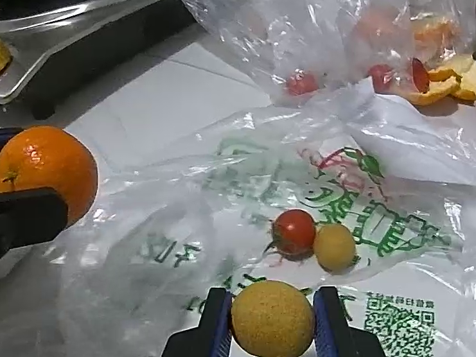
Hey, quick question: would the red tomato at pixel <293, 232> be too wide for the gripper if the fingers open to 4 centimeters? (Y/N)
N
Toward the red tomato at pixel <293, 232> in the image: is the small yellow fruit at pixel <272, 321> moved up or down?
up
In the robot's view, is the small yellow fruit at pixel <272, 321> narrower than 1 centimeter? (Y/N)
N
